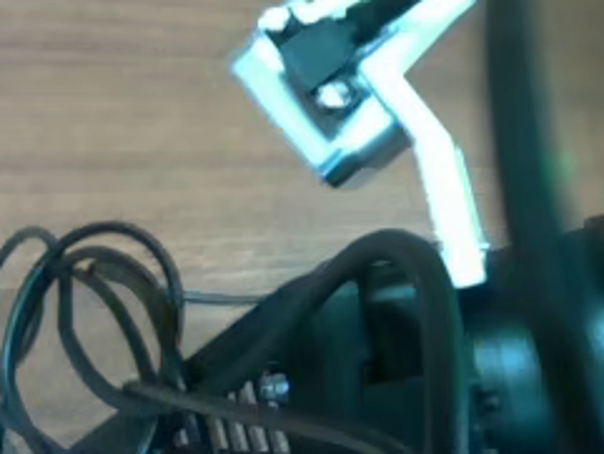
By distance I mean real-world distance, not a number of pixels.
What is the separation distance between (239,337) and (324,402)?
0.087 ft

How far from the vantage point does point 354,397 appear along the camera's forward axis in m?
0.167

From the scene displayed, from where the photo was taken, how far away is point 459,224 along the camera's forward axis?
0.172m

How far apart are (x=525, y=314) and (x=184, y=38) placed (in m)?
0.327

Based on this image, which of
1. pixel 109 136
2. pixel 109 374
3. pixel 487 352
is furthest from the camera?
pixel 109 136

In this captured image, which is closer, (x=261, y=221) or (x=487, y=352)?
(x=487, y=352)

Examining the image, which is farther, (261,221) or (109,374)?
(261,221)

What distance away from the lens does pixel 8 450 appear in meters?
0.349

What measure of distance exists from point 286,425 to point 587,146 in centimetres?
48.3

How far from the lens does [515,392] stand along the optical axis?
161 millimetres

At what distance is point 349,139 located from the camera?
18.0 centimetres

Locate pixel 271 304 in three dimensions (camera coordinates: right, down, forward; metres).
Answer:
(-0.006, 0.017, 0.179)

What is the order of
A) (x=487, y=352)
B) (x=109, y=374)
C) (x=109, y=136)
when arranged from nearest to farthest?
(x=487, y=352), (x=109, y=374), (x=109, y=136)

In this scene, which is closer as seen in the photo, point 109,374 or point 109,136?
point 109,374

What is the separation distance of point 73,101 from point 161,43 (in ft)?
0.192

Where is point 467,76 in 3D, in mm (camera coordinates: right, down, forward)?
(113, -102, 545)

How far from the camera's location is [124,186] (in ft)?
1.334

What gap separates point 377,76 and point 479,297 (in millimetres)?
52

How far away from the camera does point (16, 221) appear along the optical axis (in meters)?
0.379

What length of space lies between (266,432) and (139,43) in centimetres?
29.7

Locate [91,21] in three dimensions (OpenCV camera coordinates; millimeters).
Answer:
(-100, -100, 424)

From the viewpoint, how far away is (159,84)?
0.432 m

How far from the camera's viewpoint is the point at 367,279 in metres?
0.170
